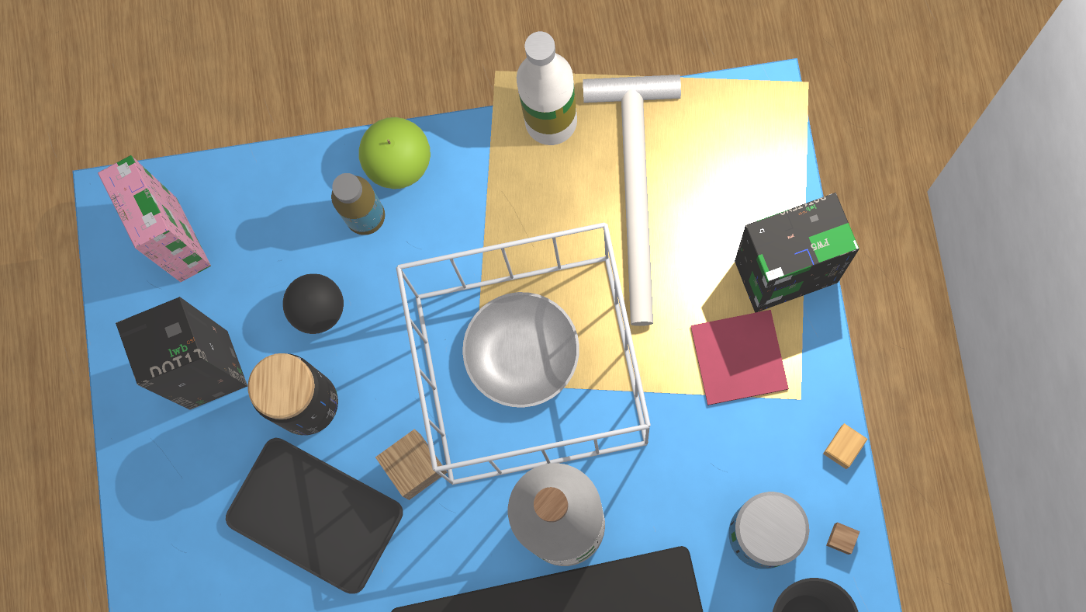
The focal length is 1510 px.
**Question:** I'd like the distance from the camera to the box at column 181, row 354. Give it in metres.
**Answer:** 1.51

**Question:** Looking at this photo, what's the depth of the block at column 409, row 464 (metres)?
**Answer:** 1.61

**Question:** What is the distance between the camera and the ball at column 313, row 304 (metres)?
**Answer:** 1.64

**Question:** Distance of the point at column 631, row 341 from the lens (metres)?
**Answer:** 1.52

